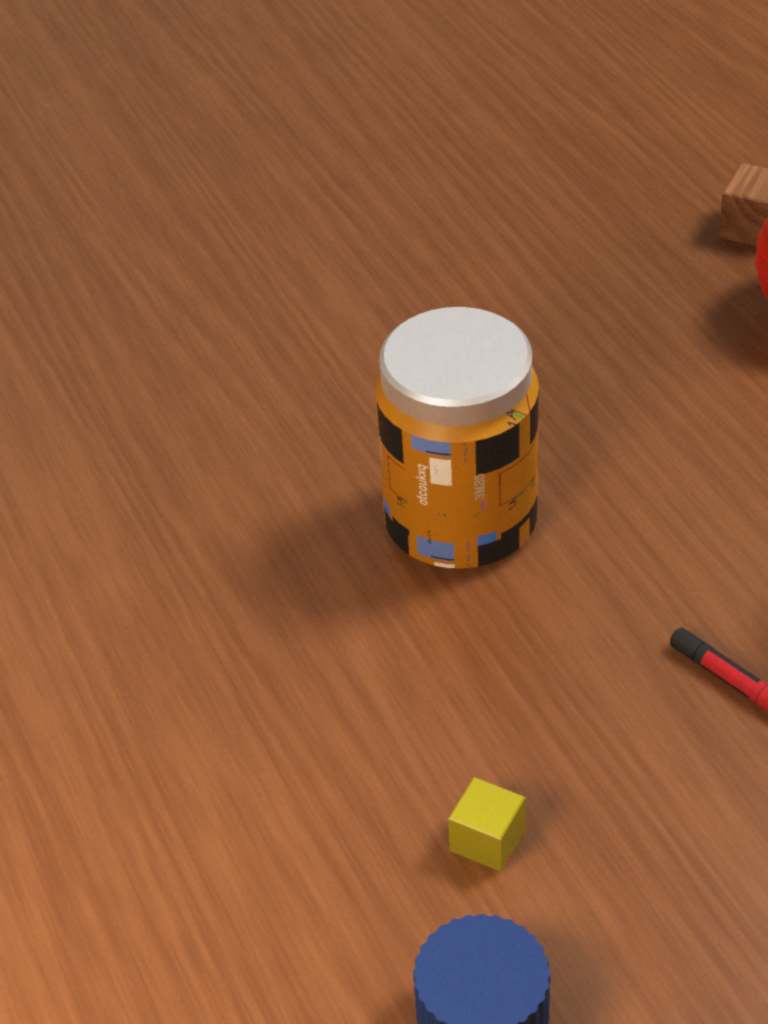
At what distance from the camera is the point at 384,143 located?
112.3 centimetres

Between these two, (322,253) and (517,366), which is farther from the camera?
(322,253)

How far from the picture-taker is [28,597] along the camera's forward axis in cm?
87.6

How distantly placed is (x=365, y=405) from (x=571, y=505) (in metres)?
0.12

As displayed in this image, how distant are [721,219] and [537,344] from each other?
0.440ft

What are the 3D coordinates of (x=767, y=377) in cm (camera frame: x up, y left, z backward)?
(6.8, -19.3, -95.9)

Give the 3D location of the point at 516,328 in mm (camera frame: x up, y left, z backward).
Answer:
(80, -58, -833)

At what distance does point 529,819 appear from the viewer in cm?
77.4

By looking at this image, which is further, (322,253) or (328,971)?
(322,253)

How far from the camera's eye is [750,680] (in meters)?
0.81

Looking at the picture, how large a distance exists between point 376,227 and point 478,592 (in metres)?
0.28

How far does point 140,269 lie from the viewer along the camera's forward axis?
3.438 ft

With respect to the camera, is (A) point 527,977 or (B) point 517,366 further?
(B) point 517,366

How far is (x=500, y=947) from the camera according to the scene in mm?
696

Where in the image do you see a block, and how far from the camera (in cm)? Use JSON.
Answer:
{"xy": [487, 824], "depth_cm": 74.6}

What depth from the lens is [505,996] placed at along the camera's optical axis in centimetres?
68.2

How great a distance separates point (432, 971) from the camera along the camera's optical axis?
2.265 ft

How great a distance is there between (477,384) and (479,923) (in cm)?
23.1
